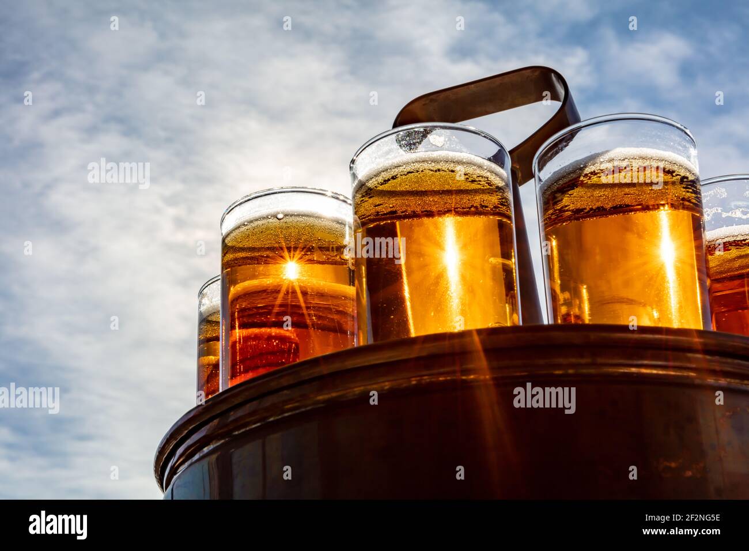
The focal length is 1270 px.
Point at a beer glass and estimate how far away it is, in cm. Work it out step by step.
Location: (432, 232)
Endpoints: (429, 333), (434, 123)
Apparent span = sqrt((434 - 429)**2 + (333 - 123)**2) = 210 px
Physical span ~ 8.7 cm
Depth = focal length * physical span / apparent span = 1270 * 8.7 / 210 = 52.6 cm
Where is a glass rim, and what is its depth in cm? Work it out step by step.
Location: (424, 125)
Endpoints: (357, 149), (501, 142)
Apparent span = sqrt((501 - 357)**2 + (149 - 142)**2) = 144 px
Physical span ~ 6.2 cm
Depth = focal length * physical span / apparent span = 1270 * 6.2 / 144 = 54.7 cm
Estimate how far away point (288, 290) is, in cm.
55.3
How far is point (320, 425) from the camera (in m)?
0.461
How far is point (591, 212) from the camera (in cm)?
52.1
